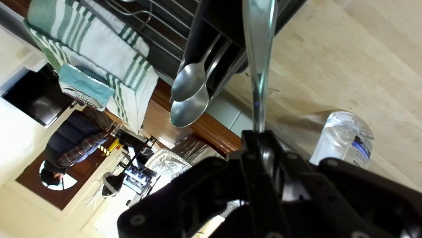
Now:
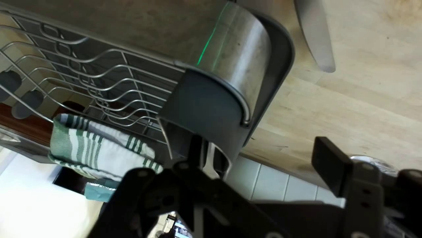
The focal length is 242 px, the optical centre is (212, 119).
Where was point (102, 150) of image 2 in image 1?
[90, 31]
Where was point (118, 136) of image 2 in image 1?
[113, 21]
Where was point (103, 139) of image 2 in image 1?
[95, 18]
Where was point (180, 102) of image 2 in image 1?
out of view
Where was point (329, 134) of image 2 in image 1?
[327, 80]
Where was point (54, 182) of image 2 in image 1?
[4, 95]
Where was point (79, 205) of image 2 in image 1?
[26, 129]
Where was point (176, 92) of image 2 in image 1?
out of view
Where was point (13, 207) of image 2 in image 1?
out of view
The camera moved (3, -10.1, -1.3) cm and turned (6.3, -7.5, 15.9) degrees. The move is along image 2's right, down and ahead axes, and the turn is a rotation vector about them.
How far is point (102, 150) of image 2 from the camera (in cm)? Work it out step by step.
In image 1: (90, 31)
Lens distortion: small
Without the rotation = (90, 31) rotated by (-6.3, 7.5, -15.9) degrees = (116, 93)
Shift in y = 93 - 150 = -57 px
Pixels from centre = 93 - 119 = -26 px
Depth = (focal length × move down - pixels from centre × move ahead) / shift = (242 × (-10.1) - (-26) × (-1.3)) / (-57) = (-2444.2 - 33.8) / (-57) = -2478 / (-57) = 43.5 cm
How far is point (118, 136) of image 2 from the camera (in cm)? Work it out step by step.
In image 1: (113, 21)
Lens distortion: small
Without the rotation = (113, 21) rotated by (-6.3, 7.5, -15.9) degrees = (133, 78)
Shift in y = 78 - 136 = -58 px
Pixels from centre = 78 - 119 = -41 px
Depth = (focal length × move down - pixels from centre × move ahead) / shift = (242 × (-10.1) - (-41) × (-1.3)) / (-58) = (-2444.2 - 53.3) / (-58) = -2497.5 / (-58) = 43.1 cm
